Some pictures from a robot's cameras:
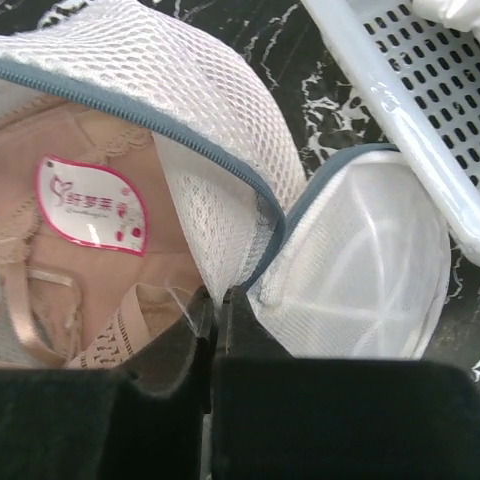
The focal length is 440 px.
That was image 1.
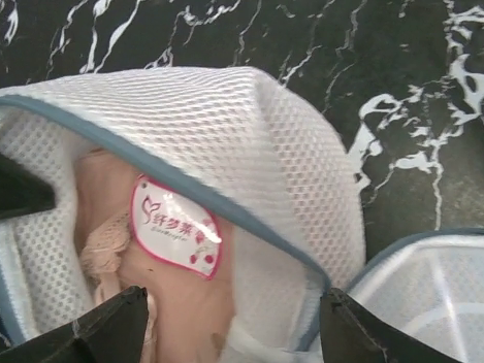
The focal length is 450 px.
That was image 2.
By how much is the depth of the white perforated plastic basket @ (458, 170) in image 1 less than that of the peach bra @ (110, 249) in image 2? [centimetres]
5.7
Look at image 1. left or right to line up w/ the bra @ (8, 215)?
left
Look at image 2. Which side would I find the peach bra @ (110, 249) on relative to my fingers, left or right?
left
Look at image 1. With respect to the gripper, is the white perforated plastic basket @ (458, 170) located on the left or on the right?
right
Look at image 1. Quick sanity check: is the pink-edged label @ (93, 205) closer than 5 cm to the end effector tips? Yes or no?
No
